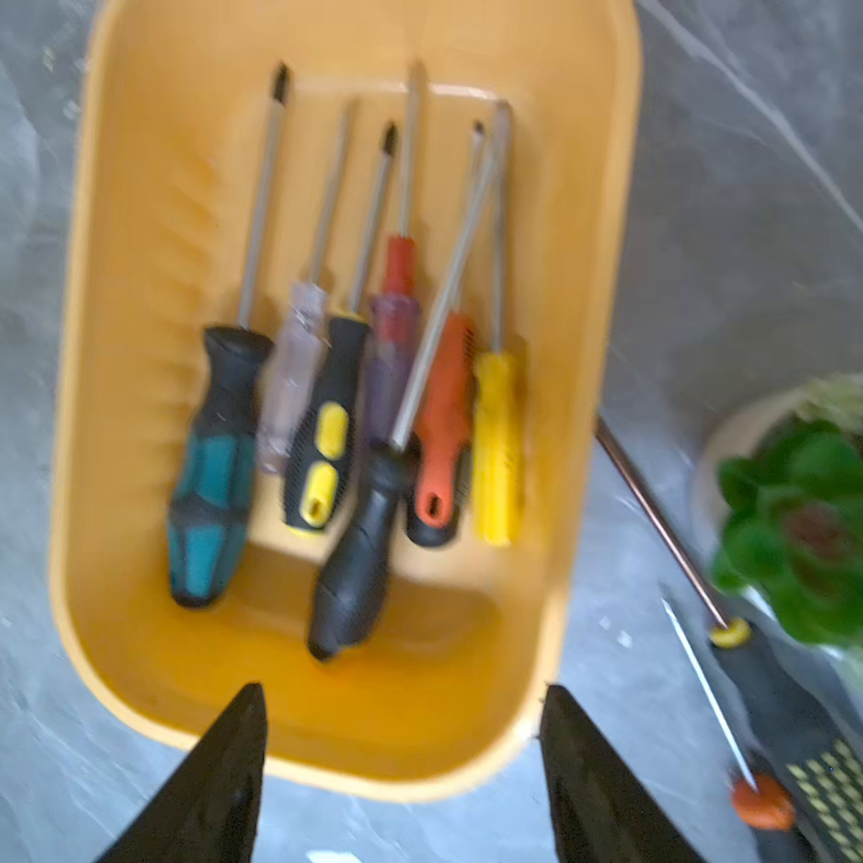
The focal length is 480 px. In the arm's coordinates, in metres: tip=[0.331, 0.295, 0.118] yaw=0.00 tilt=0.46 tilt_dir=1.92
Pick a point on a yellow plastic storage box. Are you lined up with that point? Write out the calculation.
Yellow plastic storage box: at (392, 723)
Going straight down, the gripper lands at: (431, 549)
Gap right in the picture ≈ -0.011 m
Gap up in the picture ≈ -0.051 m
Picture right, in the arm's axes = (cos(yaw), sin(yaw)) = (cos(0.00), sin(0.00)) = (1.000, 0.000)
Picture up, in the arm's axes = (-sin(yaw), cos(yaw)) = (0.000, 1.000)
Move = gap right * picture right + gap up * picture up = -0.011 * (1.000, 0.000) + (-0.051) * (0.000, 1.000) = (-0.011, -0.051) m
New position = tip + move = (0.331, 0.295) + (-0.011, -0.051) = (0.320, 0.244) m
Length of the move = sqrt((-0.011)^2 + (-0.051)^2) = 0.052 m
Lined up (within 0.02 m)? 0.052 >= 0.02, so no
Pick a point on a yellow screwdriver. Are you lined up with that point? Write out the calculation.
Yellow screwdriver: at (498, 447)
Going straight down, the gripper lands at: (431, 549)
Gap right in the picture ≈ 0.026 m
Gap up in the picture ≈ 0.043 m
Picture right, in the arm's axes = (cos(yaw), sin(yaw)) = (cos(0.00), sin(0.00)) = (1.000, 0.000)
Picture up, in the arm's axes = (-sin(yaw), cos(yaw)) = (0.000, 1.000)
Move = gap right * picture right + gap up * picture up = 0.026 * (1.000, 0.000) + 0.043 * (0.000, 1.000) = (0.026, 0.043) m
New position = tip + move = (0.331, 0.295) + (0.026, 0.043) = (0.357, 0.338) m
Length of the move = sqrt(0.026^2 + 0.043^2) = 0.050 m
Lined up (within 0.02 m)? 0.050 >= 0.02, so no
